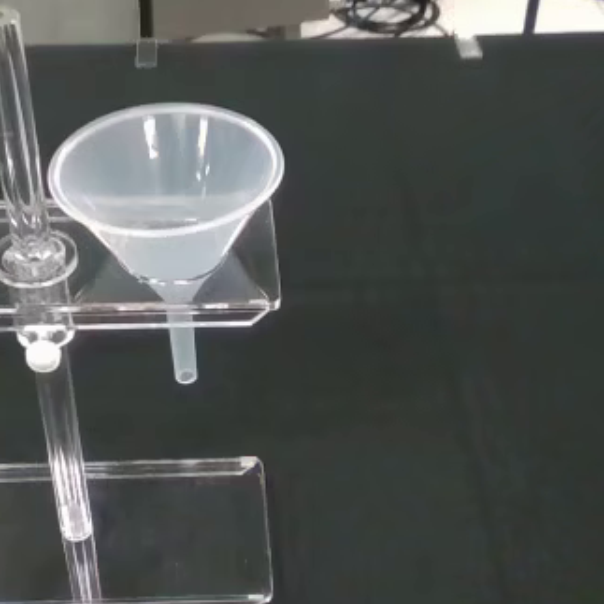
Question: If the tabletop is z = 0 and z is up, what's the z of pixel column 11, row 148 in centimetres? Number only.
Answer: 23.6

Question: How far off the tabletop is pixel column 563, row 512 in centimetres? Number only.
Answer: 0.0

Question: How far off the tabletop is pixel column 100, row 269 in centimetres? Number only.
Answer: 18.5

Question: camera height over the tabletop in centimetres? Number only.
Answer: 46.4

